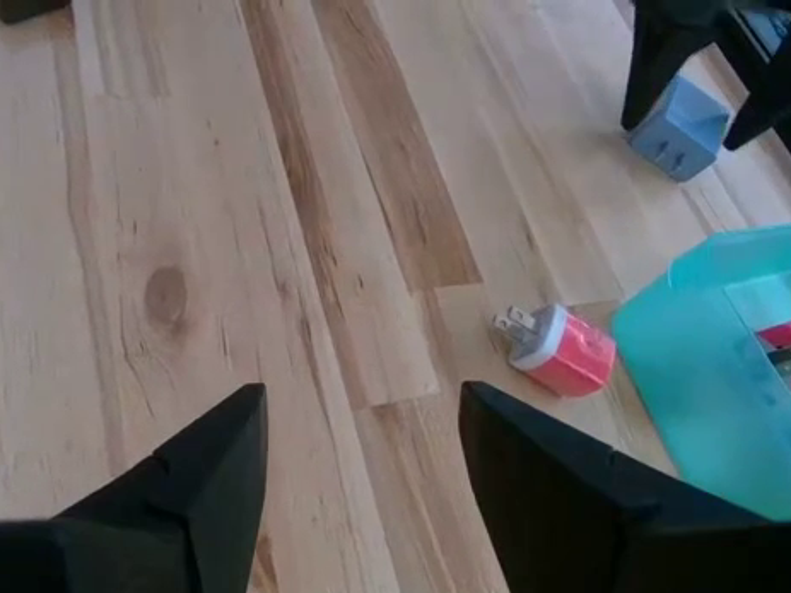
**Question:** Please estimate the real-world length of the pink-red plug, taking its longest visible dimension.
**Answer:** around 0.052 meters

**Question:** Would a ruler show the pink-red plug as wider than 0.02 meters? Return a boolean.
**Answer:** True

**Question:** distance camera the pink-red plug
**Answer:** Its depth is about 0.238 meters.

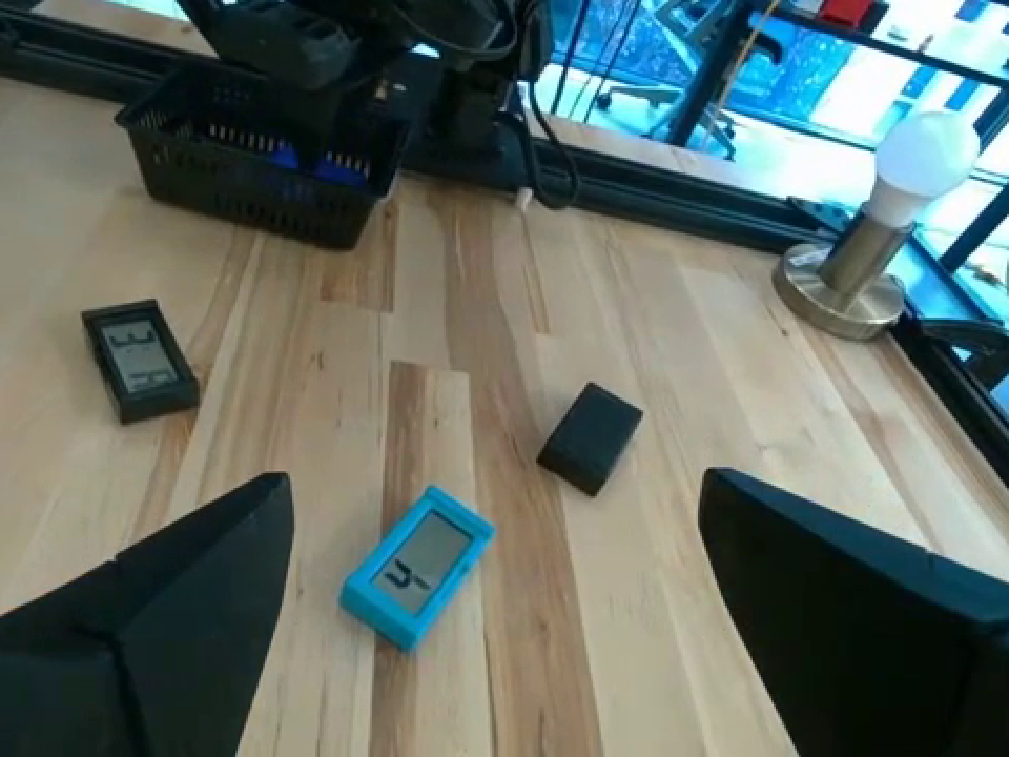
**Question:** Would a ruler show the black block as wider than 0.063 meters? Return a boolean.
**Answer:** False

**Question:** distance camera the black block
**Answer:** Its depth is about 0.349 meters.

